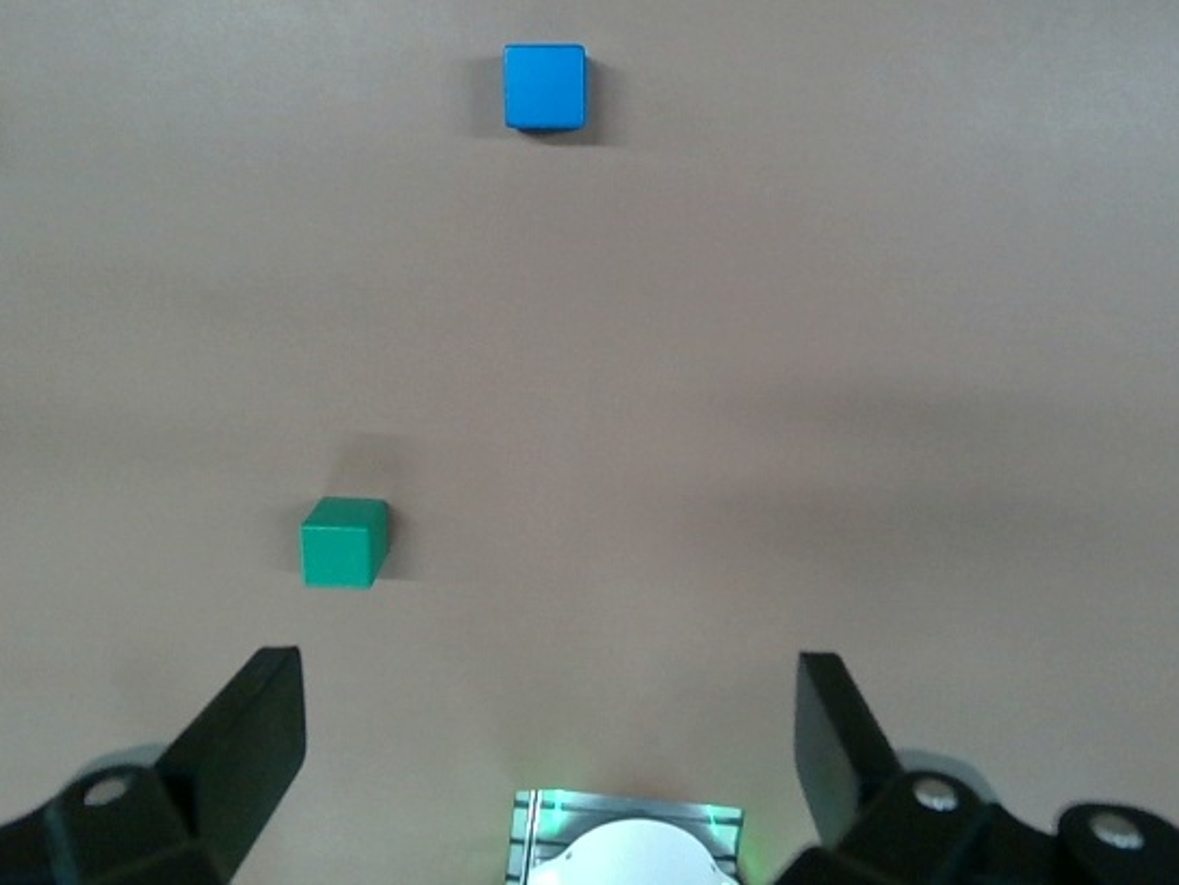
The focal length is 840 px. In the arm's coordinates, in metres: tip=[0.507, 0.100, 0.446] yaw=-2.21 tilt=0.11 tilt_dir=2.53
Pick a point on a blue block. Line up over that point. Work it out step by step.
Blue block: at (545, 72)
Spot straight below the gripper: (590, 310)
Error right in the picture ≈ -0.025 m
Error up in the picture ≈ 0.157 m
Picture right, in the arm's axes = (cos(yaw), sin(yaw)) = (cos(-2.21), sin(-2.21)) = (-0.597, -0.803)
Picture up, in the arm's axes = (-sin(yaw), cos(yaw)) = (0.803, -0.597)
Move = error right · picture right + error up · picture up = -0.025 · (-0.597, -0.803) + 0.157 · (0.803, -0.597) = (0.141, -0.074) m
Goal = tip + move = (0.507, 0.100) + (0.141, -0.074) = (0.648, 0.026) m
Length of the move = √(0.141² + (-0.074)²) = 0.159 m
Lined up before the move (within 0.02 m)? 0.159 ≥ 0.02, so no
